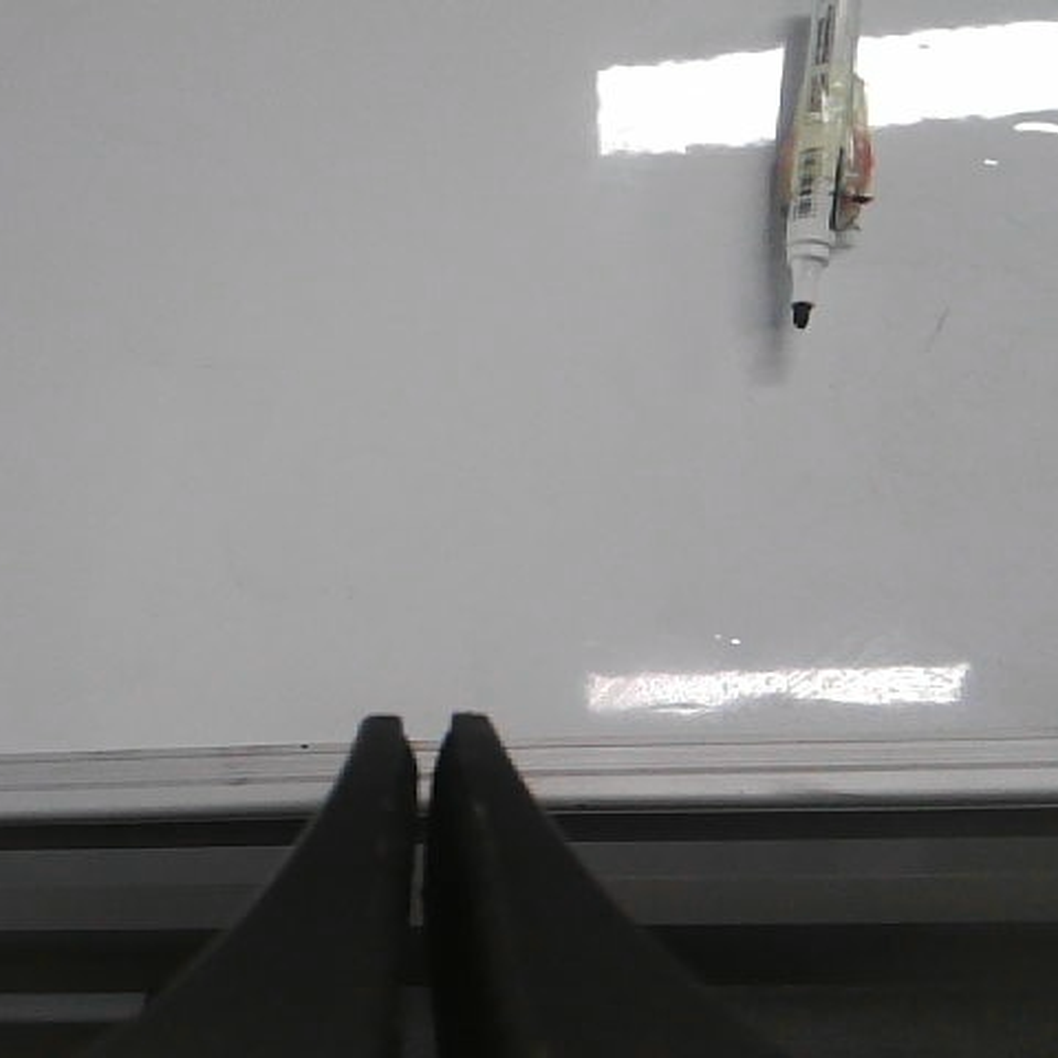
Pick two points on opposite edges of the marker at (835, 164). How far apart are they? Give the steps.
Physical span ≈ 2.8 cm
Opposite edges: (783, 164), (871, 164)
Span in pixels = 871 − 783 = 88 px
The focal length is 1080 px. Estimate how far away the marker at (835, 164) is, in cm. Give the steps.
Depth = focal length × physical span ÷ span in pixels = 1080 × 2.8 ÷ 88 = 34.4 cm
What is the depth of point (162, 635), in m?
0.340
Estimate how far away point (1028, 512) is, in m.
0.331
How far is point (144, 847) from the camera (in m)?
0.341
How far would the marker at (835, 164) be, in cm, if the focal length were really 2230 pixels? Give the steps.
Depth = focal length × physical span ÷ span in pixels = 2230 × 2.8 ÷ 88 = 71.0 cm
